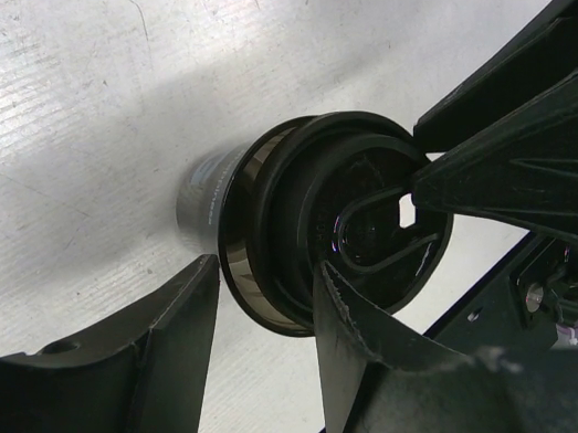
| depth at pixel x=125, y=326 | 86 millimetres. |
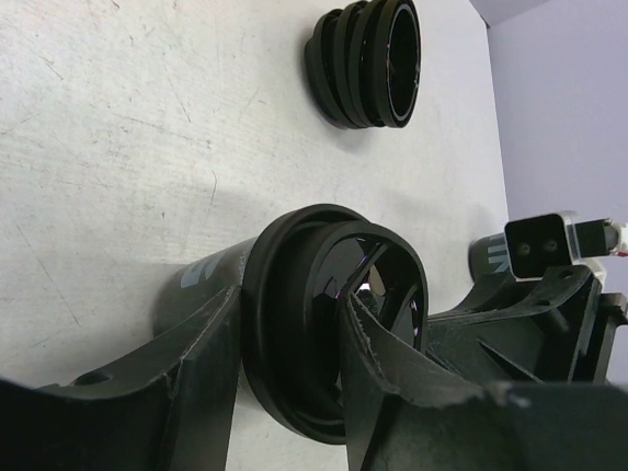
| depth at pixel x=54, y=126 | 184 millimetres. |
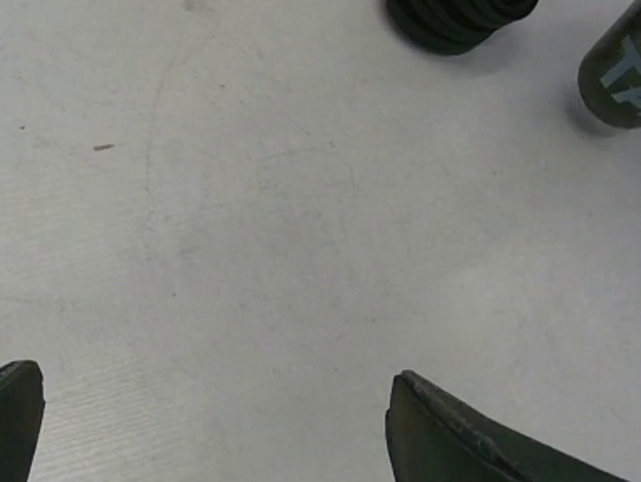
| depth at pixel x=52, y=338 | 337 millimetres. |
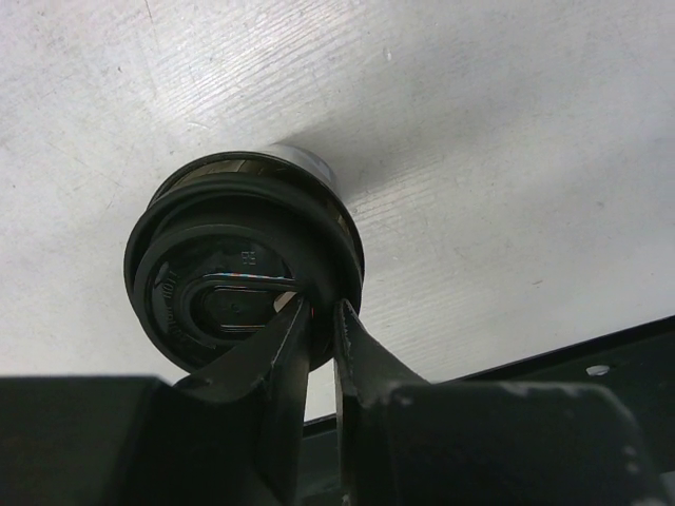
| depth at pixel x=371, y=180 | 241 millimetres. |
